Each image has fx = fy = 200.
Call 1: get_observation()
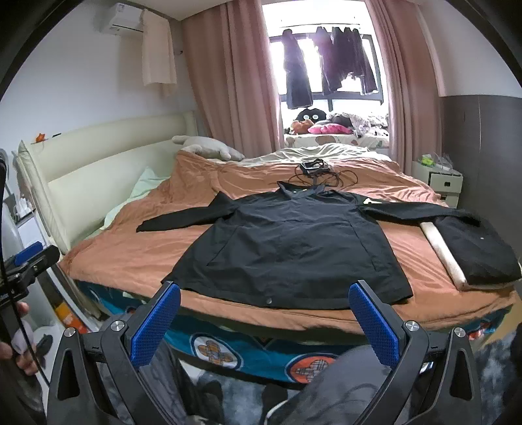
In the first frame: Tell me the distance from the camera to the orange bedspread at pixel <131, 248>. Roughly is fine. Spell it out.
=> six hundred fifty millimetres
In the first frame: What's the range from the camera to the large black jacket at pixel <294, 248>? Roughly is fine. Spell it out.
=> five hundred twelve millimetres
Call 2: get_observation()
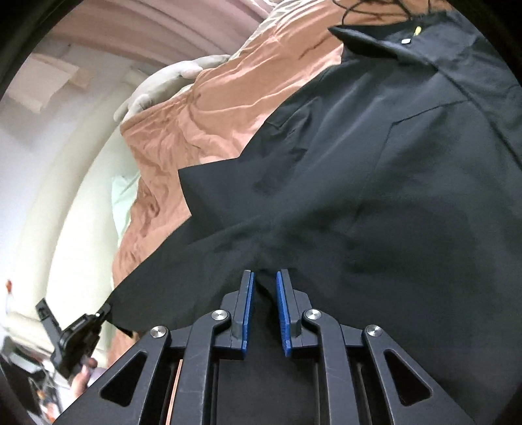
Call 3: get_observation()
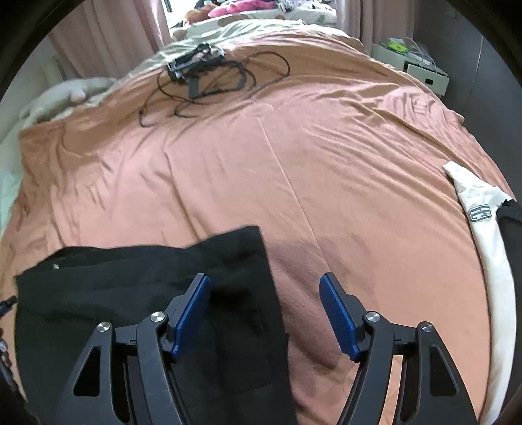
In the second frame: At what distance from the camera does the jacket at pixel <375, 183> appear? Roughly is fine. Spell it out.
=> one hundred six millimetres
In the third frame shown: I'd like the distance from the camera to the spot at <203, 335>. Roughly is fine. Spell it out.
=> one hundred thirty-six millimetres
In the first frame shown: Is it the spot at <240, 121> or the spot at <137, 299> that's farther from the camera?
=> the spot at <240, 121>
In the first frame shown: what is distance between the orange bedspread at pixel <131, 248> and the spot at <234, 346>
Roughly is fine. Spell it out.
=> five hundred thirty millimetres
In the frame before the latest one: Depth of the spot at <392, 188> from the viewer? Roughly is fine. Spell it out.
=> ninety-eight millimetres
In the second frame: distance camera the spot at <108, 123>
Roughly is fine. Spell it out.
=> eight hundred twenty-one millimetres
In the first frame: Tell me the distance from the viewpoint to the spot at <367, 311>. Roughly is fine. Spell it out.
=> eighty-six millimetres
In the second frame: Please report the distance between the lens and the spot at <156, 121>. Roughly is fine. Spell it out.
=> five hundred fifty-three millimetres
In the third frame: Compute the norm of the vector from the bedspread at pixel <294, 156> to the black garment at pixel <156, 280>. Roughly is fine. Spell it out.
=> two hundred twelve millimetres
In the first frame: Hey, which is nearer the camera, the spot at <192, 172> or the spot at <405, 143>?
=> the spot at <192, 172>
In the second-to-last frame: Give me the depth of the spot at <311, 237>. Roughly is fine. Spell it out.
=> one hundred fifteen millimetres
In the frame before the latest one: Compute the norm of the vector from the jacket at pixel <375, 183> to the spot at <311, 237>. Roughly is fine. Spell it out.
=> fifty-two millimetres
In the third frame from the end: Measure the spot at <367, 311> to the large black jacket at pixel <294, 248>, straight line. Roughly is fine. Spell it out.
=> four hundred twenty-seven millimetres
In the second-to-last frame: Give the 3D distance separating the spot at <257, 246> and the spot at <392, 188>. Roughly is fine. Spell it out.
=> ninety-two millimetres
